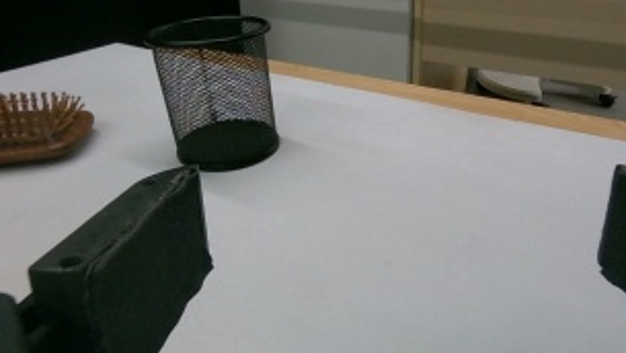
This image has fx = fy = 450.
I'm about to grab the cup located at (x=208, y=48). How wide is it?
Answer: about 2.9 inches
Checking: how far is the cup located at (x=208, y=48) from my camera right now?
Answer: about 11.6 inches
